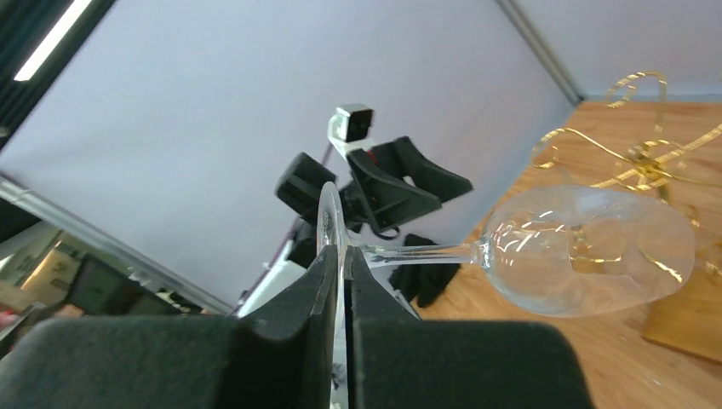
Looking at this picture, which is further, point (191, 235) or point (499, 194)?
point (499, 194)

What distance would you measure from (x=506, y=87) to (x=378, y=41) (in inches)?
14.32

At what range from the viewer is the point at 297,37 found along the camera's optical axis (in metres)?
0.801

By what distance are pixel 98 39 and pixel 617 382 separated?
107.8 cm

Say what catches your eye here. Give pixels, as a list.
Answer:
- wine glass (587, 251)

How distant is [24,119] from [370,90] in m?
0.717

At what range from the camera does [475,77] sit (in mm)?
926

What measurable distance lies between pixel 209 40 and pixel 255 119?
0.604 feet

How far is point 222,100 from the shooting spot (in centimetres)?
79.8

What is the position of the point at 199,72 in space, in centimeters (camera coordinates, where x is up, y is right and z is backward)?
(27.7, -33.5, -77.3)

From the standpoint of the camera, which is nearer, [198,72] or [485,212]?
[198,72]

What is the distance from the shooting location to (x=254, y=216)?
883 millimetres

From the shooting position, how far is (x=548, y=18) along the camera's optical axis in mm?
850

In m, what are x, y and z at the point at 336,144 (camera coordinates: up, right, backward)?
(0.073, -0.026, -0.460)

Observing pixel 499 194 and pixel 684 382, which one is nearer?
pixel 684 382

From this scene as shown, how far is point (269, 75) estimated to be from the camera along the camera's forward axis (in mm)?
807

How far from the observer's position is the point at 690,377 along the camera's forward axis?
0.472 metres

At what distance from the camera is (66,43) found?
702 millimetres
